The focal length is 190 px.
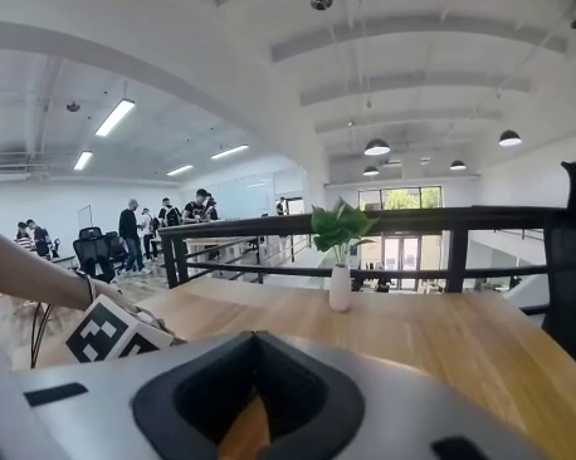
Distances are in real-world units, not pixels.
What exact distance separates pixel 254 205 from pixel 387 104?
4.04 meters

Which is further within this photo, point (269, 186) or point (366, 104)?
point (269, 186)

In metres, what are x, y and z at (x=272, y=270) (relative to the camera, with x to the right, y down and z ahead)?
(-0.067, 0.181, 0.828)

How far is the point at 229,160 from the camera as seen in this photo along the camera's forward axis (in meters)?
5.04

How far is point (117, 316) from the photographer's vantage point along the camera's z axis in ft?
0.36

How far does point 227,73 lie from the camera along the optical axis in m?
1.59

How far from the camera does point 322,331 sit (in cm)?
40.6

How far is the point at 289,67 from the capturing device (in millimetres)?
2744

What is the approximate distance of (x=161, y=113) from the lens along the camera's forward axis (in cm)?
307.7

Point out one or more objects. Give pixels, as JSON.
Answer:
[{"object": "green plant", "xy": [338, 254]}, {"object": "desk", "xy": [449, 345]}]

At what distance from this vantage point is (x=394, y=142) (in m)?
5.02

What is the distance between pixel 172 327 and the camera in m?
0.40

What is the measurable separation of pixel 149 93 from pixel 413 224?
412.9 centimetres

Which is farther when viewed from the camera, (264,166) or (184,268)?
(264,166)

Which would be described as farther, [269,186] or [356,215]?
[269,186]

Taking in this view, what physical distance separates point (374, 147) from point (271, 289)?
11.683 ft

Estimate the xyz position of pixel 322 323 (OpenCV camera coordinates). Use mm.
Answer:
(89, 226, 436)

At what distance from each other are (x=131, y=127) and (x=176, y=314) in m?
4.87
